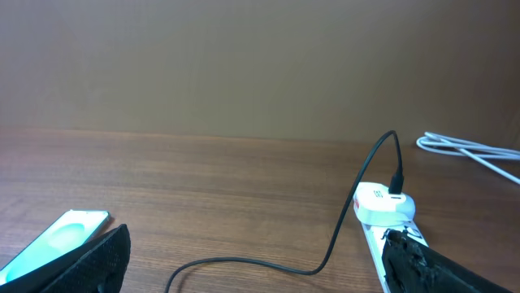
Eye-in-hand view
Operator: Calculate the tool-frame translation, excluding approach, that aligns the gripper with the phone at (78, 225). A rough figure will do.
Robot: left by 24 cm, then down by 17 cm
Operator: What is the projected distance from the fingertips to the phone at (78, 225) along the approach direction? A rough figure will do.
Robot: about 20 cm
